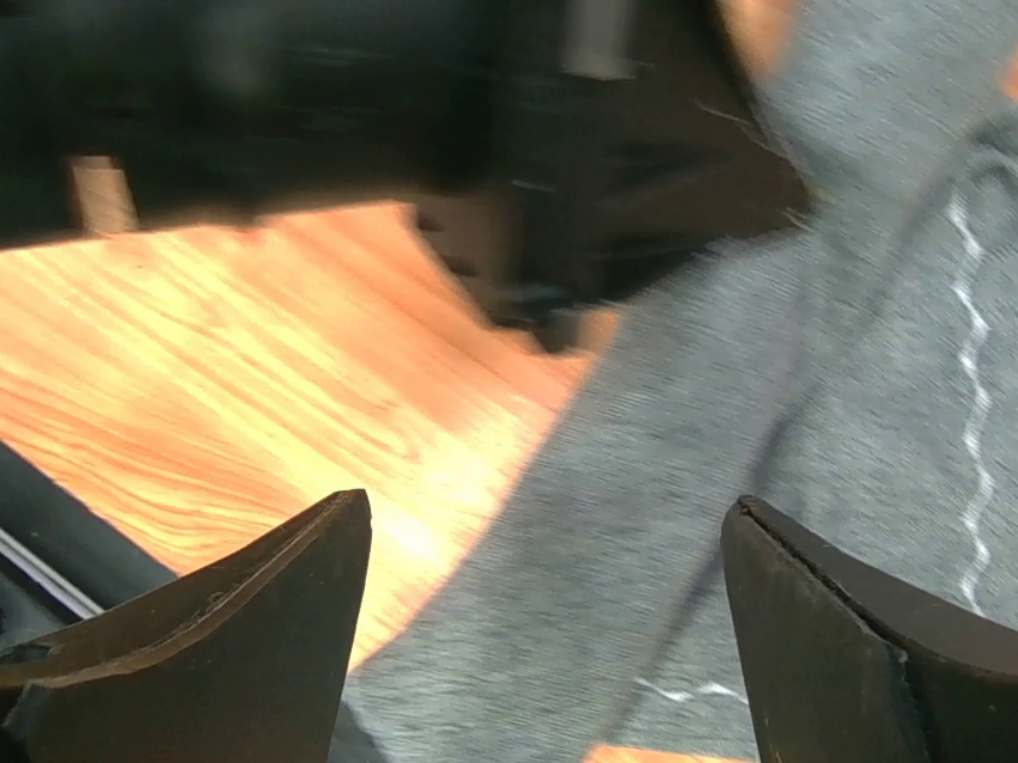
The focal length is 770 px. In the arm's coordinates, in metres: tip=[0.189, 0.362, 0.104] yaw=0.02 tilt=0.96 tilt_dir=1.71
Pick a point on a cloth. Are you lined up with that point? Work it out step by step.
Cloth: at (833, 374)
Spot straight below the gripper: (589, 504)
Offset right in the image: about 0.070 m
Offset up in the image: about 0.037 m
Image right, in the arm's axes = (cos(yaw), sin(yaw)) = (cos(0.02), sin(0.02)) = (1.000, 0.020)
Image up, in the arm's axes = (-sin(yaw), cos(yaw)) = (-0.020, 1.000)
Move = offset right * image right + offset up * image up = 0.070 * (1.000, 0.020) + 0.037 * (-0.020, 1.000) = (0.069, 0.038) m
New position = tip + move = (0.189, 0.362) + (0.069, 0.038) = (0.258, 0.400) m
Distance to move = sqrt(0.069^2 + 0.038^2) = 0.079 m
Lined up (within 0.02 m)? 0.079 >= 0.02, so no
